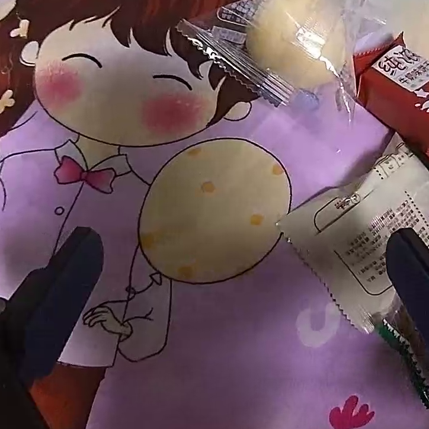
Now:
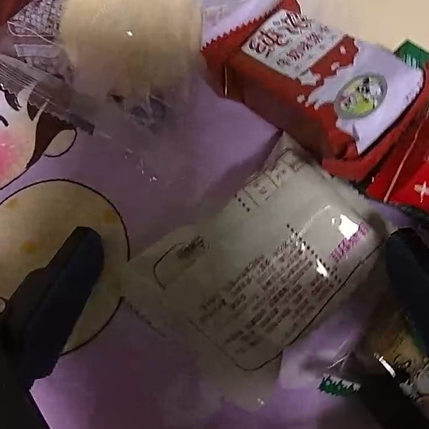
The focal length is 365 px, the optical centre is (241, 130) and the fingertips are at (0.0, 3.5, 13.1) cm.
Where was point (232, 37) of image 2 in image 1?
[365, 57]
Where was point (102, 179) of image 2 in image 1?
[272, 143]
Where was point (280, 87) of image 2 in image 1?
[401, 96]
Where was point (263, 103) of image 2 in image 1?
[383, 107]
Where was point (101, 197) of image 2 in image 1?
[272, 157]
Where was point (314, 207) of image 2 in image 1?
[420, 181]
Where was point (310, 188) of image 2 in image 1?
[418, 169]
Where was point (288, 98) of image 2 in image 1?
[407, 104]
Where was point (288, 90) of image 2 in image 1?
[408, 99]
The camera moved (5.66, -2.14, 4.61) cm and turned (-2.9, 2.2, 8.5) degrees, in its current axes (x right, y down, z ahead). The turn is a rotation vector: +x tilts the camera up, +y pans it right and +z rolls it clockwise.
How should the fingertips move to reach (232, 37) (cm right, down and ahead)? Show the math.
In image 1: (365, 57)
Lens distortion: too large to triangulate
Estimated depth ≈ 13.9 cm
Right of the camera ≈ -0.3 cm
Down from the camera ≈ -3.7 cm
From the fingertips = (right, down, depth) − fingertips = (-0.3, -3.7, 13.9) − (0.0, 3.5, 13.1) = (-0.3, -7.2, 0.8) cm
If I closed now, would that point be between the fingertips? no
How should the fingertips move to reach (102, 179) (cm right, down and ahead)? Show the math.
In image 1: (272, 143)
Lens distortion: small
Corrected for the turn = (272, 143) rotated by (2.9, -2.2, -8.5) degrees = (258, 121)
Shift in x = 258 − 102 = 156 px
Pixels from centre = 258 − 241 = 17 px
Depth = (focal length × move right − pixels from centre × move ahead) ÷ shift = (365 × 5.66 − 17 × 4.61) ÷ 156 = (2065.9 − 78.37) ÷ 156 = 1987.53 ÷ 156 = 12.7 cm
Right of the camera ≈ -5.2 cm
Down from the camera ≈ 1.8 cm
From the fingertips = (right, down, depth) − fingertips = (-5.2, 1.8, 12.7) − (0.0, 3.5, 13.1) = (-5.2, -1.7, -0.4) cm
If I closed now, would that point be between the fingertips? no
